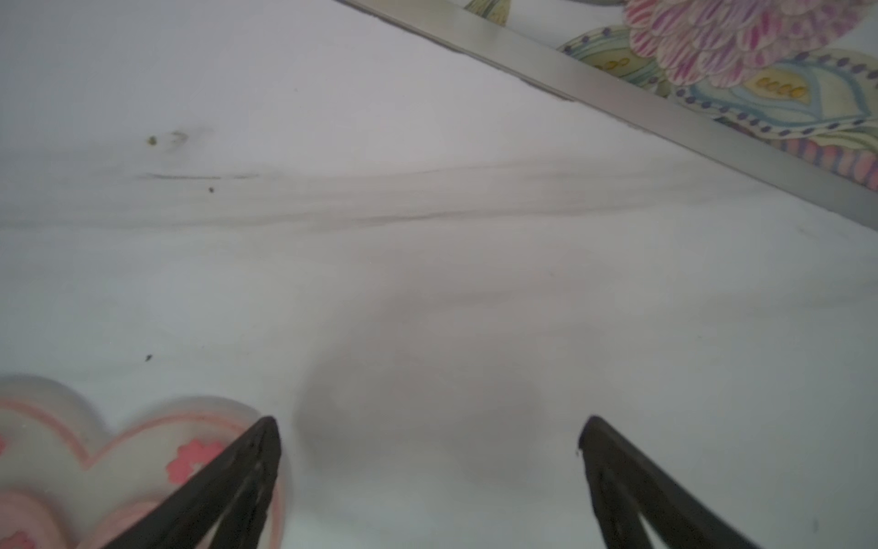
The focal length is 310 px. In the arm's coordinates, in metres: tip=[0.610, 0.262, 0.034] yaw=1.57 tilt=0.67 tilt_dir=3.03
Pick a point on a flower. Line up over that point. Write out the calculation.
Flower: pixel (714, 40)
Where the gripper would land: (420, 421)
Offset right in the picture ≈ 0.133 m
Offset up in the picture ≈ 0.147 m
Picture right, in the arm's axes = (cos(yaw), sin(yaw)) = (cos(1.57), sin(1.57)) = (0.001, 1.000)
Picture up, in the arm's axes = (-sin(yaw), cos(yaw)) = (-1.000, 0.001)
Move = offset right × picture right + offset up × picture up = 0.133 × (0.001, 1.000) + 0.147 × (-1.000, 0.001) = (-0.147, 0.133) m
New position = tip + move = (0.610, 0.262) + (-0.147, 0.133) = (0.463, 0.395) m
Length of the move = √((-0.147)² + 0.133²) = 0.198 m
Lined up before moving (within 0.02 m)? 0.198 ≥ 0.02, so no
